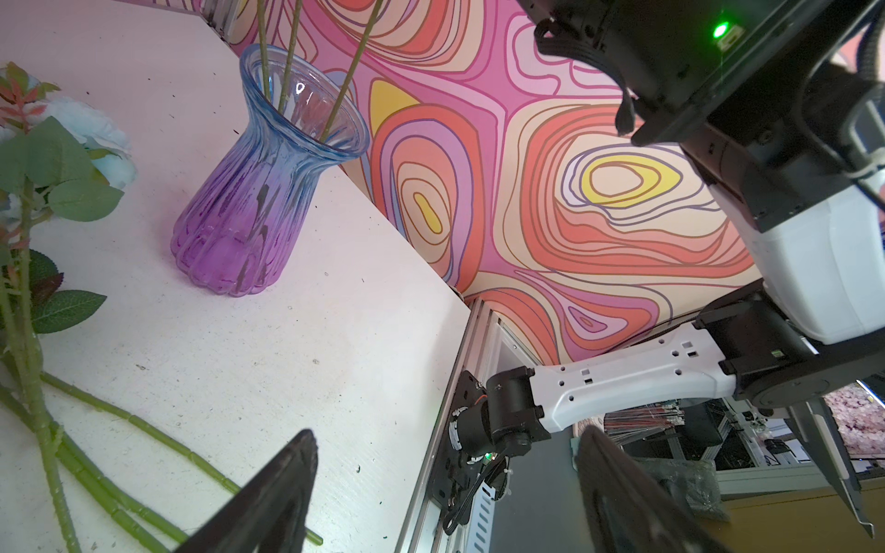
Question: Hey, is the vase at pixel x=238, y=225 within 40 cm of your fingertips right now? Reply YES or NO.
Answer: YES

